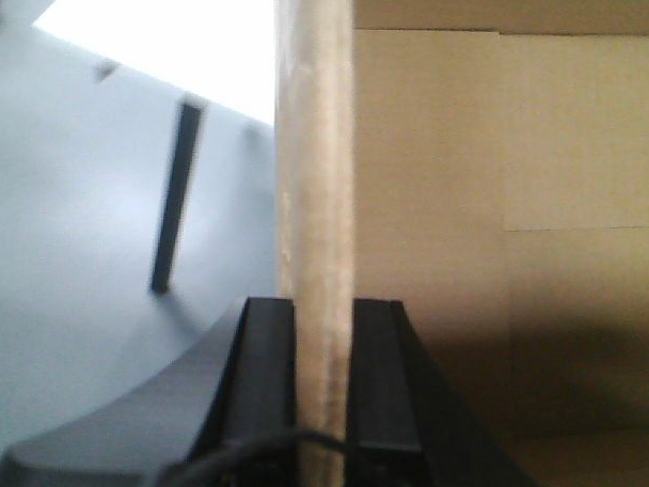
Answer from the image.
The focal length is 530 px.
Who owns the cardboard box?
Can't tell from the photo
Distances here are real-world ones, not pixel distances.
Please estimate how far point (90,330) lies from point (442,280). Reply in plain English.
Best guess: 41.3 in.
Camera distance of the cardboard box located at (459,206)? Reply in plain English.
12.7 in.
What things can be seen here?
Cardboard box, dark gripper jaws, pale surface, dark bar
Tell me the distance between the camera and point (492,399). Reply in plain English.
12.7 in.
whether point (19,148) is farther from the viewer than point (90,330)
Yes.
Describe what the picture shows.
A blurry close view shows dark gripper jaws on either side of the edge of a brown cardboard box, with a pale grey surface and a bright white area to the left.
